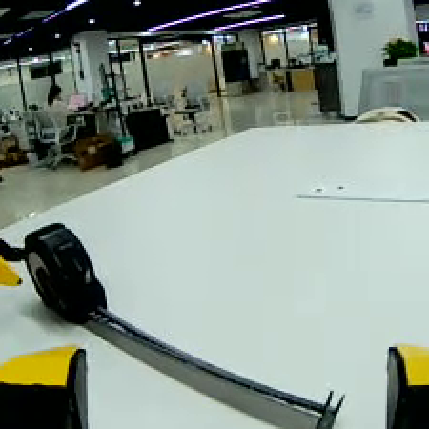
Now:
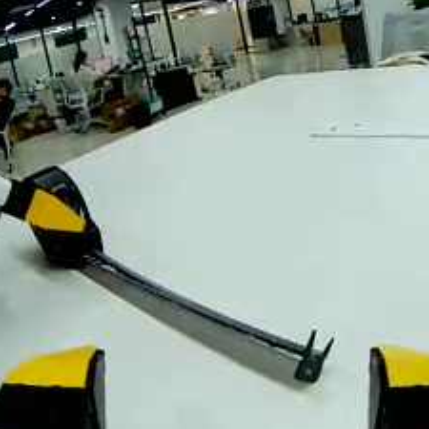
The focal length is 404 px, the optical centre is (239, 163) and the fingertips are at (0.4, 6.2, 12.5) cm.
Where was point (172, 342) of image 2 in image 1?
[184, 397]
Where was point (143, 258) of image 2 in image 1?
[150, 318]
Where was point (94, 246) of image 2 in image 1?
[98, 304]
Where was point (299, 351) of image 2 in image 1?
[317, 408]
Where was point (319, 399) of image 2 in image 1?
out of view
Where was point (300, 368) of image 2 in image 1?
[319, 424]
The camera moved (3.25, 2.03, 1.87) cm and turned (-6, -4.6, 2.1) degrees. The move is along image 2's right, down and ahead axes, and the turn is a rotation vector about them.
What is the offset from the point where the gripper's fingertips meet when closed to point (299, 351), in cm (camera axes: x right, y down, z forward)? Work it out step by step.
Same point in image 1: (317, 408)
Lens distortion: too large to triangulate
Estimated depth ≈ 18.4 cm
Right of the camera ≈ 3.0 cm
Down from the camera ≈ 9.3 cm
From the fingertips = (right, down, depth) − fingertips = (3.0, 9.3, 18.4) − (0.4, 6.2, 12.5) = (2.6, 3.1, 5.9) cm
Between the fingers? no
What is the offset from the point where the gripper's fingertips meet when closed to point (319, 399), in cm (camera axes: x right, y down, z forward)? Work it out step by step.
Same point in image 1: out of view, so can't triangulate
Estimated depth ≈ 16.7 cm
Right of the camera ≈ 3.8 cm
Down from the camera ≈ 11.3 cm
From the fingertips = (right, down, depth) − fingertips = (3.8, 11.3, 16.7) − (0.4, 6.2, 12.5) = (3.4, 5.1, 4.2) cm
Between the fingers? no
